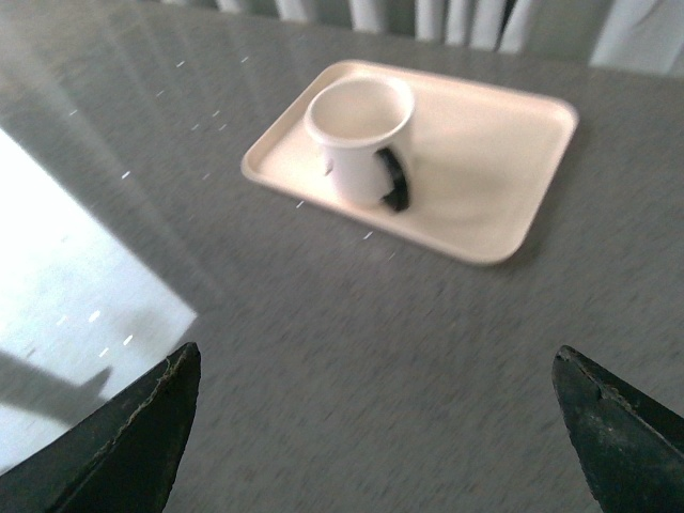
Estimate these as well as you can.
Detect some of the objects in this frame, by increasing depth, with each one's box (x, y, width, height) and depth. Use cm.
white mug: [305, 76, 110, 136], 39.0 cm
beige tray: [242, 61, 336, 203], 43.7 cm

